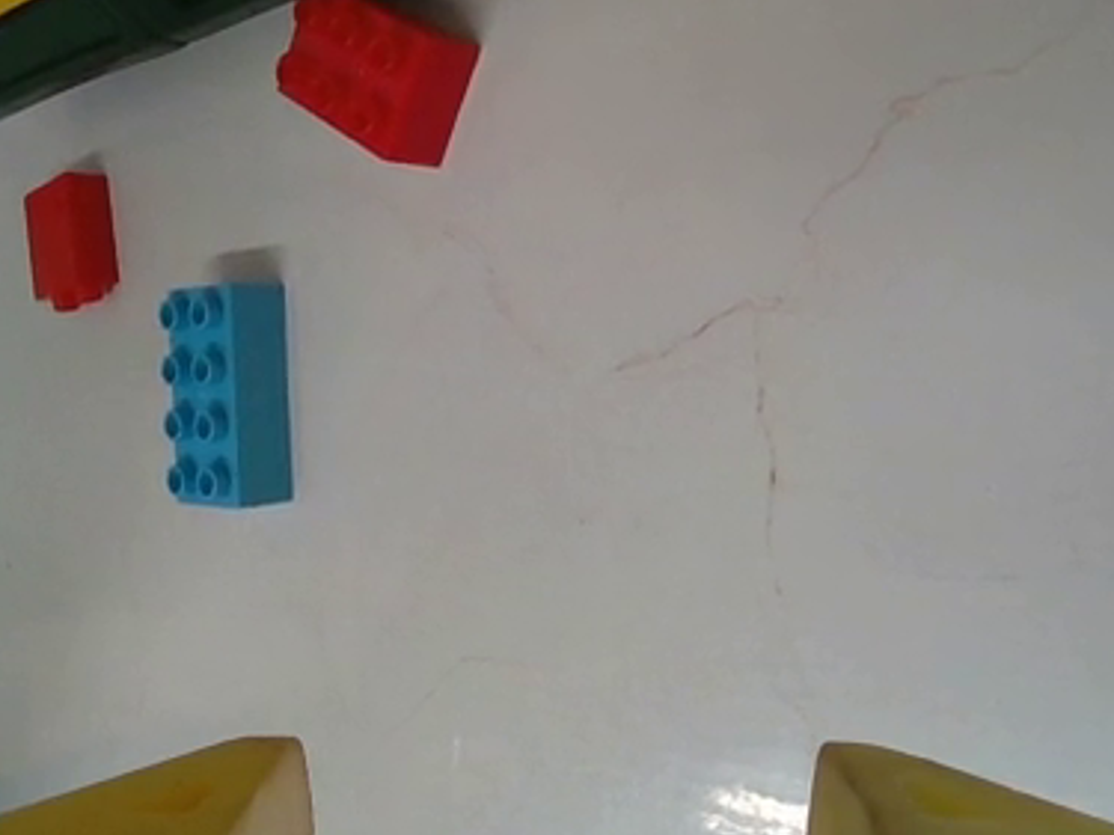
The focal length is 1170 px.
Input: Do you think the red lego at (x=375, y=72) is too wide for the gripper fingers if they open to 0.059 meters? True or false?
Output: false
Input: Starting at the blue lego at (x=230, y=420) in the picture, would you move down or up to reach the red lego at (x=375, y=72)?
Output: up
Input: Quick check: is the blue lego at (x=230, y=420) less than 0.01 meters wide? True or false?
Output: false
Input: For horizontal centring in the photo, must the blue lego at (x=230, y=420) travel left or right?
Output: right
